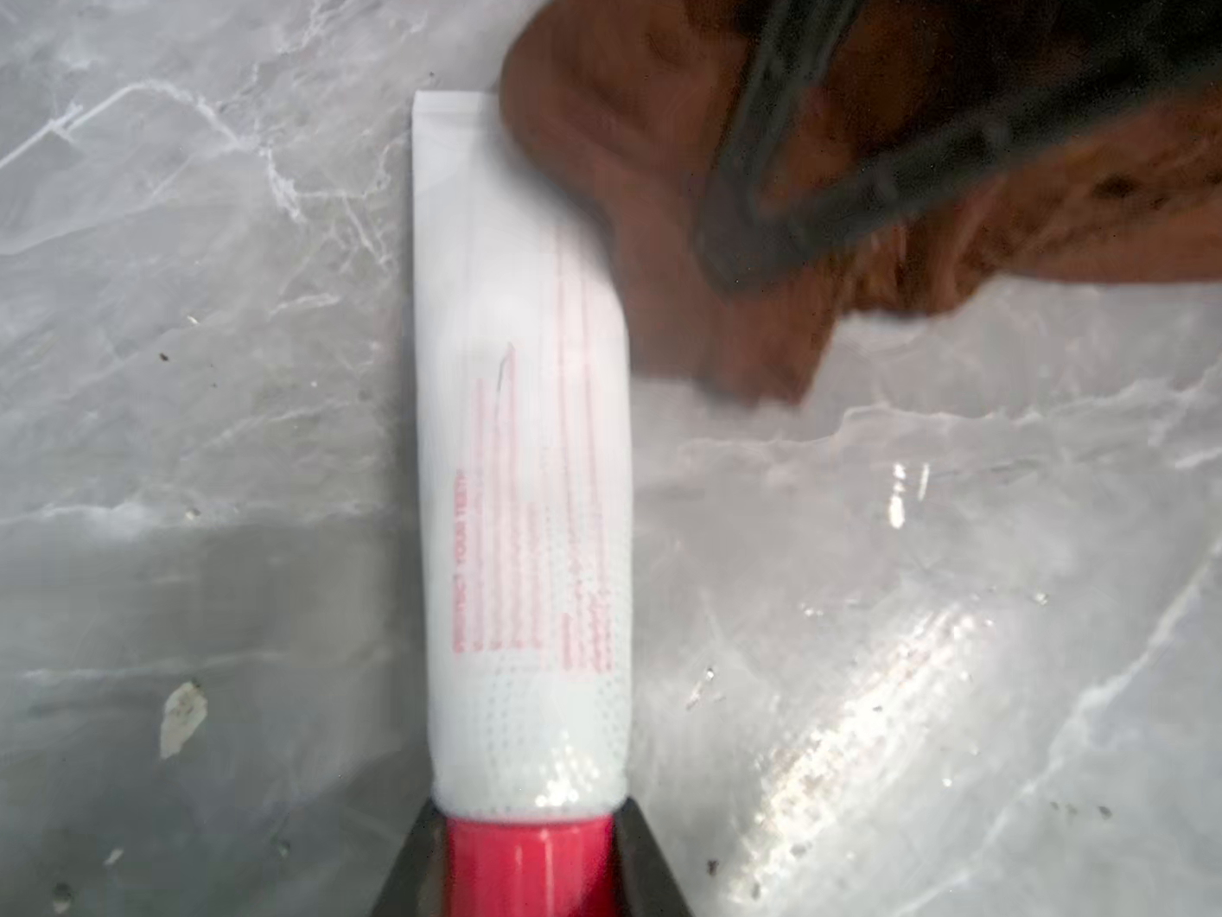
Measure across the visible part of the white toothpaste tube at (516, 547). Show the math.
Actual span ~ 3.4 cm
Edges: (422, 551), (630, 543)
Apparent span = sqrt((630 - 422)**2 + (551 - 543)**2) = 208 px
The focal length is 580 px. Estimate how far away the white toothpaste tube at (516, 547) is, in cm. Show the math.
Distance from the camera = focal length * actual span / apparent span = 580 * 3.4 / 208 = 9.5 cm
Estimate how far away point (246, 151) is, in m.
0.140
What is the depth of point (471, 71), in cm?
14.2
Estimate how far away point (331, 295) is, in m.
0.132
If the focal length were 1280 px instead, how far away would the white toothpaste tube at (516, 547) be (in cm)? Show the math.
Distance from the camera = focal length * actual span / apparent span = 1280 * 3.4 / 208 = 20.9 cm
